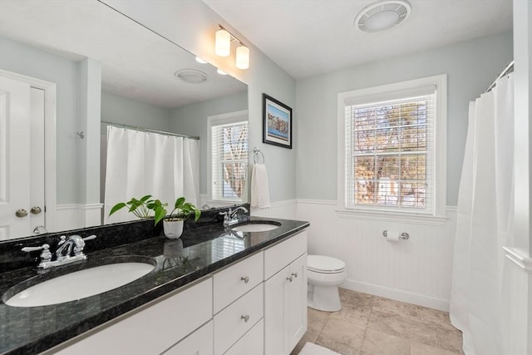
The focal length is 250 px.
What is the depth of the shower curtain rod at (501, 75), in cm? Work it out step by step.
Edges: (514, 63), (485, 92)
Actual size ≈ 28.7 cm
Apparent size = sqrt((514 - 485)^2 + (92 - 63)^2) = 41 px
Depth = focal length * actual size / apparent size = 250 * 28.7 / 41 = 175.0 cm
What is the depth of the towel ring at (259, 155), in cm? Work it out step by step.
Edges: (256, 147), (258, 163)
Actual size ≈ 15.3 cm
Apparent size = sqrt((258 - 256)^2 + (163 - 147)^2) = 16 px
Depth = focal length * actual size / apparent size = 250 * 15.3 / 16 = 239.1 cm
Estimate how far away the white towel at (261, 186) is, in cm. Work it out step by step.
Edges: (260, 164), (260, 208)
Actual size ≈ 39.5 cm
Apparent size = 208 - 164 = 44 px
Depth = focal length * actual size / apparent size = 250 * 39.5 / 44 = 224.4 cm
